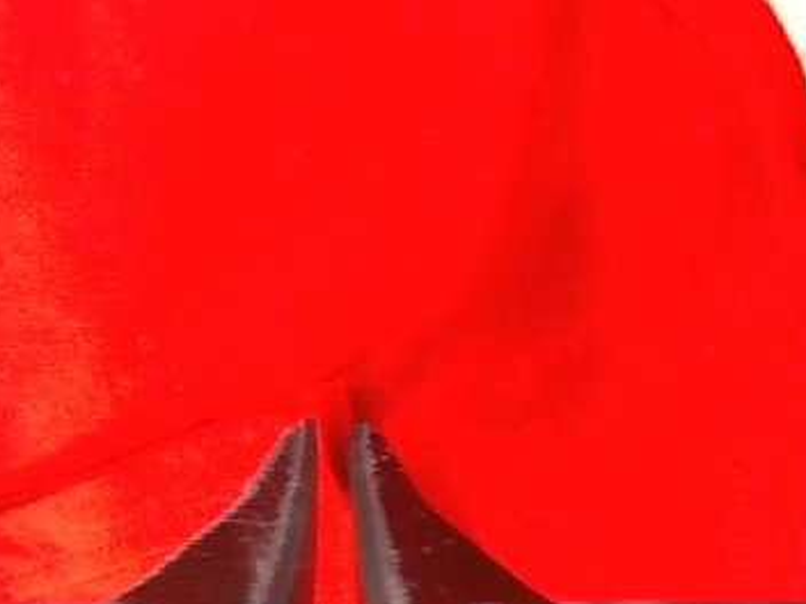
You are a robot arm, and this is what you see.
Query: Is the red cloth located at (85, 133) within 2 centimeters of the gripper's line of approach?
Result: no
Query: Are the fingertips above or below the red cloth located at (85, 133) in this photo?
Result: below
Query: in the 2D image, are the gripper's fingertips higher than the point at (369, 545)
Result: yes
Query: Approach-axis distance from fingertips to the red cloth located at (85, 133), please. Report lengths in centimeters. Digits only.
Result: 5.3
